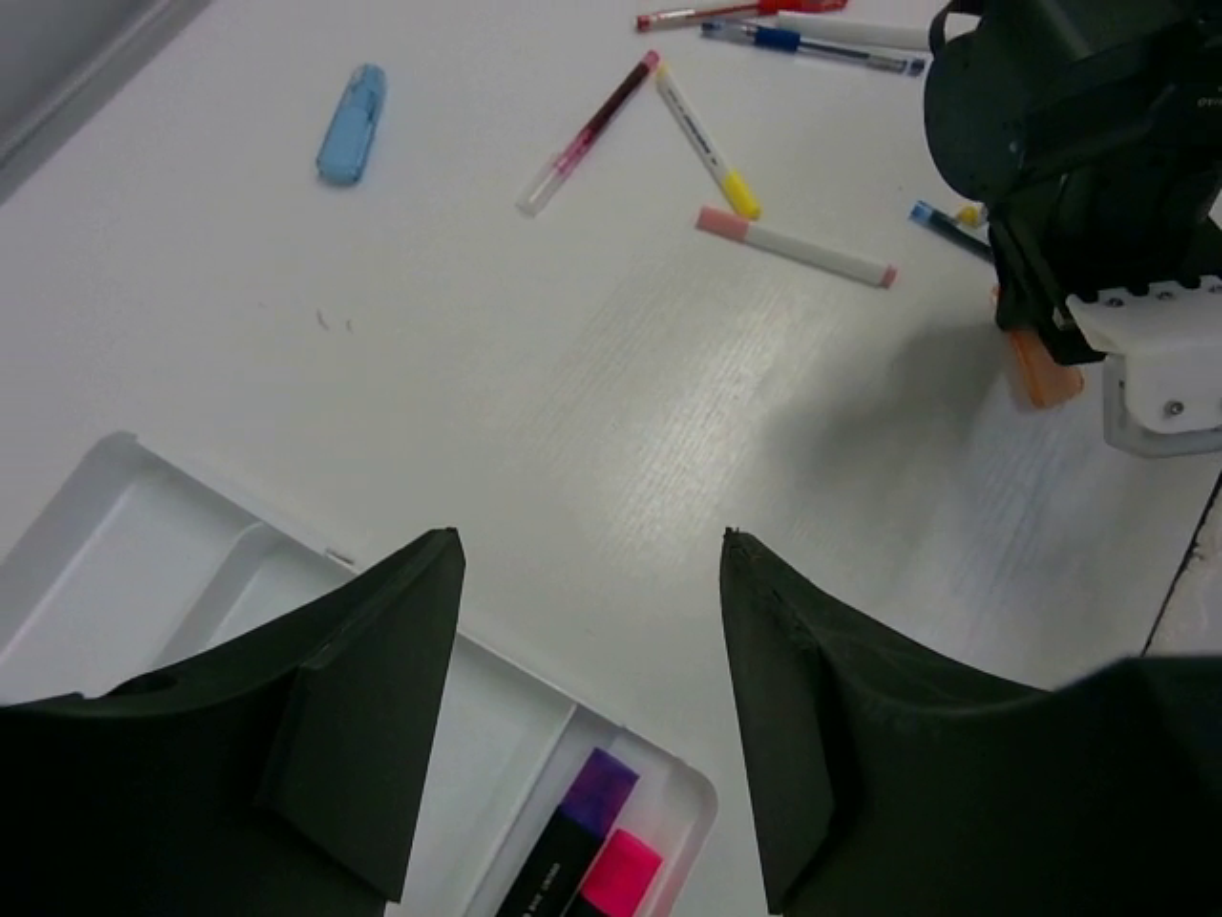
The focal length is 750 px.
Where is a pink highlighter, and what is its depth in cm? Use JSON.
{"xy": [617, 883], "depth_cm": 34.1}
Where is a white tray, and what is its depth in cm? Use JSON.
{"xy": [142, 568], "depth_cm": 39.4}
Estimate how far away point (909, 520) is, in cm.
40.7
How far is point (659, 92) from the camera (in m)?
0.49
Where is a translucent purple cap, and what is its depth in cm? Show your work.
Position in the image: (600, 791)
Edge pixels: (580, 824), (619, 762)
Size in pixels = √((619 − 580)² + (824 − 762)²) = 73 px
Real size ≈ 3.3 cm
Depth = focal length × real size / size in pixels = 750 × 3.3 / 73 = 33.9 cm
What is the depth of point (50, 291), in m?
0.44
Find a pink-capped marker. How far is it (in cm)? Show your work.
Position in the image: (715, 220)
Edge pixels: (700, 216), (894, 279)
Size in pixels = √((894 − 700)² + (279 − 216)²) = 204 px
Real size ≈ 12.2 cm
Depth = focal length × real size / size in pixels = 750 × 12.2 / 204 = 44.9 cm
